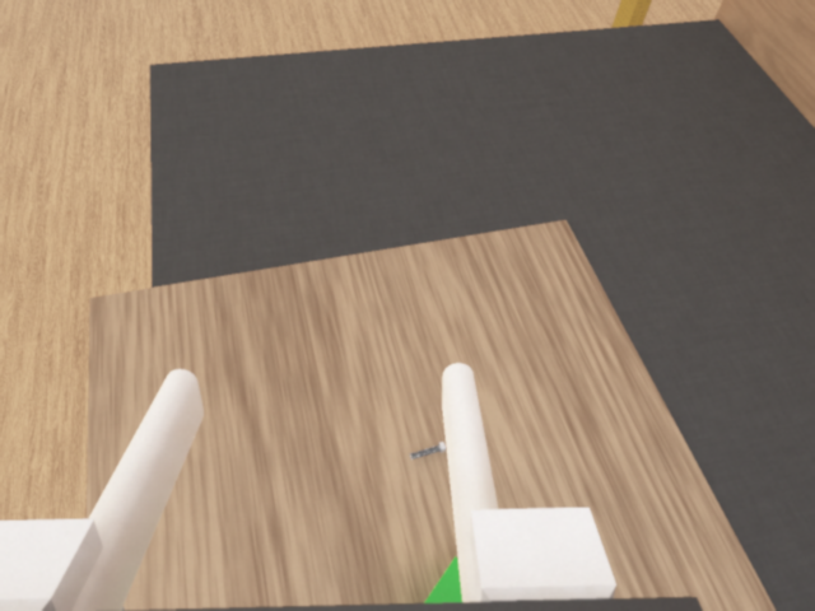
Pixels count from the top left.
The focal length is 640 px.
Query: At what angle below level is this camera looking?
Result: around 55°
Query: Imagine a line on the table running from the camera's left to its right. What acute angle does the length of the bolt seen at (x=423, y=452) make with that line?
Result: around 19°
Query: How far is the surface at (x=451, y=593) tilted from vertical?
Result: around 90°
